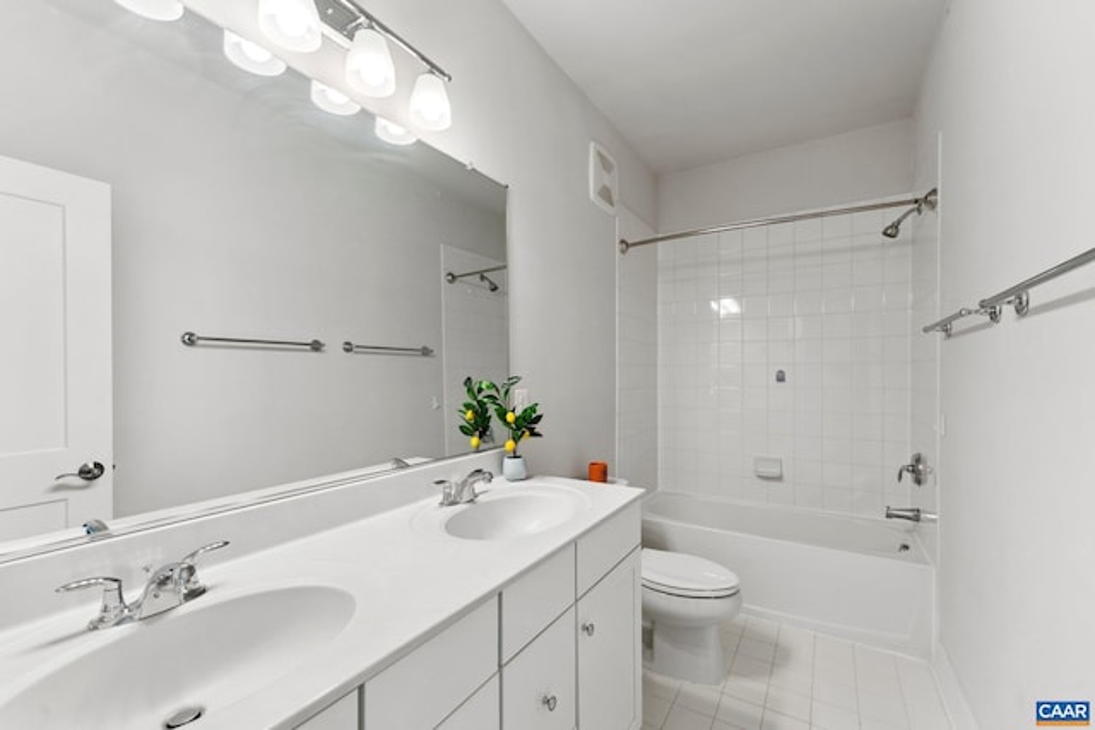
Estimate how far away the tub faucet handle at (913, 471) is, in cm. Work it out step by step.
Opposite edges: (897, 470), (930, 470)
Real size ≈ 15.5 cm
Apparent size = 930 − 897 = 33 px
Focal length ≈ 470 px
Distance from the camera = focal length × real size ÷ apparent size = 470 × 15.5 ÷ 33 = 220.8 cm
